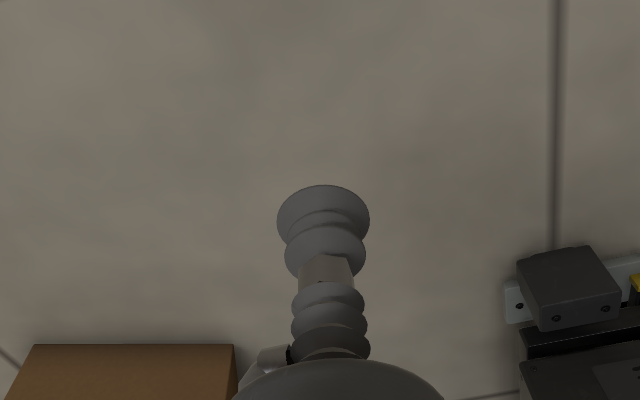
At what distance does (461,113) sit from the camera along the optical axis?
360 millimetres

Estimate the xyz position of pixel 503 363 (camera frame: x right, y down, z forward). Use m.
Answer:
(0.223, 0.199, 0.566)

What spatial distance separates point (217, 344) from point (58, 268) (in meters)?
0.18

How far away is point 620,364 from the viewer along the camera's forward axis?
1.321 feet

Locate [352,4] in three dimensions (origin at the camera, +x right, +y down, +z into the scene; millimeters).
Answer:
(22, -130, 309)

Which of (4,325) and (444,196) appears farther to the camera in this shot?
(4,325)

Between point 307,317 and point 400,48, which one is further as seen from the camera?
point 400,48

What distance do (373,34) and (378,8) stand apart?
0.057 ft

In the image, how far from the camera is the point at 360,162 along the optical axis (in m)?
0.39

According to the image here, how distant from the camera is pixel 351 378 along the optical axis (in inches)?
2.62

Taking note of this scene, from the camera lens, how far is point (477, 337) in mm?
533

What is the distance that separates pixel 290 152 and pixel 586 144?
9.52 inches

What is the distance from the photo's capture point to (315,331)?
0.09m

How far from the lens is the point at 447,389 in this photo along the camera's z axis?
1.959ft

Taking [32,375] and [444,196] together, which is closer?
[444,196]

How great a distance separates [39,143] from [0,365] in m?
0.33

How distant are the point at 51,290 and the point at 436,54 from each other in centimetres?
42.3

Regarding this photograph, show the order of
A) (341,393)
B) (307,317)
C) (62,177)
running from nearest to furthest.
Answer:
(341,393)
(307,317)
(62,177)

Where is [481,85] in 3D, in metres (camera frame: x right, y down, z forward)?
(0.120, -0.085, 0.347)

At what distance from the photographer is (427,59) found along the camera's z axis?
0.33 metres

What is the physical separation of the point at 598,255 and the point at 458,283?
137 mm

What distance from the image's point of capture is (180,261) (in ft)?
1.47

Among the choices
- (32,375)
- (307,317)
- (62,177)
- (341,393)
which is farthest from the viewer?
(32,375)
